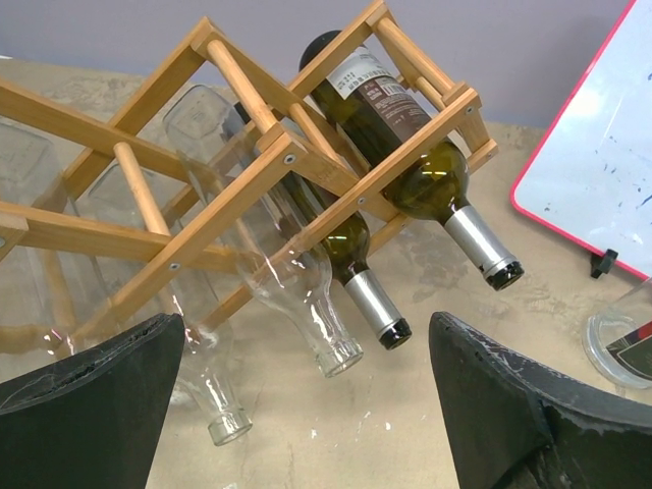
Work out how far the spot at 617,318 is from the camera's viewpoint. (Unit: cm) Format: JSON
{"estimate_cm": 46.4}

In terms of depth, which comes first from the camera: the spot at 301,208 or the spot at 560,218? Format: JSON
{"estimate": "spot at 301,208"}

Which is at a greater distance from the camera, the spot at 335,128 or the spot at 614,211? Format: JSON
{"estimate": "spot at 614,211"}

